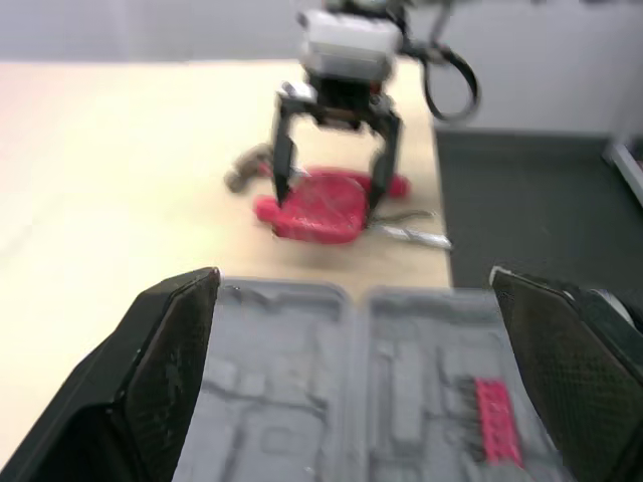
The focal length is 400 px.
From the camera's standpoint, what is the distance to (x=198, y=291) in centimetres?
8.4

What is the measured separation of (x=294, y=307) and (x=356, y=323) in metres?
0.049

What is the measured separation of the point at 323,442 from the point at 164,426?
175 mm

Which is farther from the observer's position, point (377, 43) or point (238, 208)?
point (238, 208)

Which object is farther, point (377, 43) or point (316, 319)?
point (316, 319)

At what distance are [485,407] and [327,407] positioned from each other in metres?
0.089

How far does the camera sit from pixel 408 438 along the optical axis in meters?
0.212

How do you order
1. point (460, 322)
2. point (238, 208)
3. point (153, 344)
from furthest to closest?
1. point (238, 208)
2. point (460, 322)
3. point (153, 344)

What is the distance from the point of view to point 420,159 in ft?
1.359

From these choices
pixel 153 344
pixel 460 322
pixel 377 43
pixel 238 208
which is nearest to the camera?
pixel 153 344

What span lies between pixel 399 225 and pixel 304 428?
0.620 ft

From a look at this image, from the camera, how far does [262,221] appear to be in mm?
354

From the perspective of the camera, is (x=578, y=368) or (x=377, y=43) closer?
(x=578, y=368)

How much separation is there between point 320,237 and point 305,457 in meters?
0.142

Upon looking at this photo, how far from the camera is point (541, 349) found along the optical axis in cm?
7.9

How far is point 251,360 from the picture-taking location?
10.18 inches

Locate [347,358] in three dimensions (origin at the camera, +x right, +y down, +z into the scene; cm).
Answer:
(1.5, 7.2, 24.4)

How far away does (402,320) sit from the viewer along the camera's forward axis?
0.269m

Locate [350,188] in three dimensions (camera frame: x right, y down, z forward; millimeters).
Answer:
(20, -39, 288)

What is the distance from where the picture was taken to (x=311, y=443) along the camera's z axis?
0.724ft

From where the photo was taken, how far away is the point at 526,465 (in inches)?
8.01

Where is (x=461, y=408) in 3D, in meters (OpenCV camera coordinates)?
(0.080, 0.096, 0.225)

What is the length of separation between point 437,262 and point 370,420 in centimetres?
14.3
